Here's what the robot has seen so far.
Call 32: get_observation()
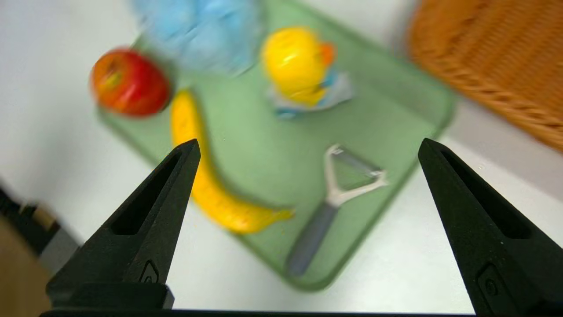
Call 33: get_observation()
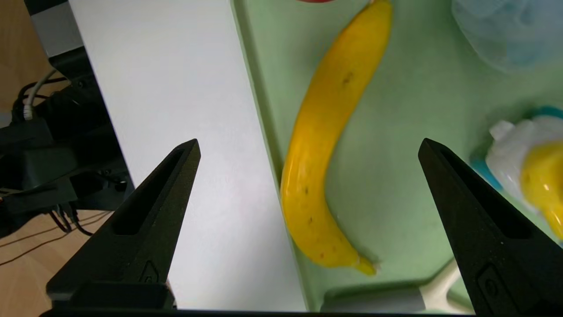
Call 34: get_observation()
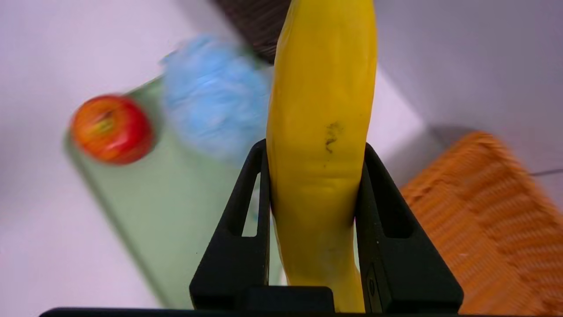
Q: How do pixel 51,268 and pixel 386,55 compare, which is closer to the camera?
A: Going with pixel 51,268.
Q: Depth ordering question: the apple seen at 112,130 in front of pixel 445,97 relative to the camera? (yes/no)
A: Yes.
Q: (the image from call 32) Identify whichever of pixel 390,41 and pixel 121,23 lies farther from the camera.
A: Pixel 121,23, I'd say.
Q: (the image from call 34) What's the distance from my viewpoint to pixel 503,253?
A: Depth: 39.4 cm.
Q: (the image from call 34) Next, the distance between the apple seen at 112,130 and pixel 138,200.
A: roughly 9.3 cm
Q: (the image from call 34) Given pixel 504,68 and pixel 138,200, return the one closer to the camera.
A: Going with pixel 504,68.
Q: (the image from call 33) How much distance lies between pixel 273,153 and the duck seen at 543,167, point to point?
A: About 16.6 cm, straight-line.
